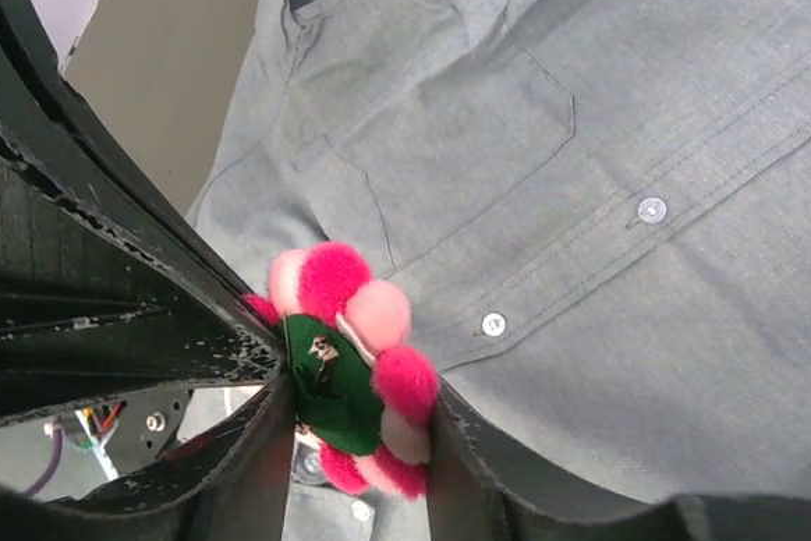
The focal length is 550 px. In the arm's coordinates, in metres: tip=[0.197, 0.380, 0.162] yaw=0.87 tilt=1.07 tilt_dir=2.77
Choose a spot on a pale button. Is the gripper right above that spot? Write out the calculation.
Pale button: at (495, 324)
Spot straight below the gripper: (355, 382)
Error right in the picture ≈ -0.004 m
Error up in the picture ≈ 0.027 m
Picture right, in the arm's axes = (cos(yaw), sin(yaw)) = (cos(0.87), sin(0.87)) = (0.645, 0.764)
Picture up, in the arm's axes = (-sin(yaw), cos(yaw)) = (-0.764, 0.645)
Move = error right * picture right + error up * picture up = -0.004 * (0.645, 0.764) + 0.027 * (-0.764, 0.645) = (-0.023, 0.014) m
Goal = tip + move = (0.197, 0.380) + (-0.023, 0.014) = (0.174, 0.394) m
Distance to move = sqrt((-0.023)^2 + 0.014^2) = 0.027 m
Lined up (within 0.02 m)? 0.027 >= 0.02, so no
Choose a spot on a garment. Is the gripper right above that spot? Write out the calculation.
Garment: at (569, 156)
Spot straight below the gripper: (355, 382)
Error right in the picture ≈ 0.037 m
Error up in the picture ≈ 0.105 m
Picture right, in the arm's axes = (cos(yaw), sin(yaw)) = (cos(0.87), sin(0.87)) = (0.645, 0.764)
Picture up, in the arm's axes = (-sin(yaw), cos(yaw)) = (-0.764, 0.645)
Move = error right * picture right + error up * picture up = 0.037 * (0.645, 0.764) + 0.105 * (-0.764, 0.645) = (-0.056, 0.096) m
Goal = tip + move = (0.197, 0.380) + (-0.056, 0.096) = (0.141, 0.476) m
Distance to move = sqrt((-0.056)^2 + 0.096^2) = 0.111 m
Lined up (within 0.02 m)? 0.111 >= 0.02, so no
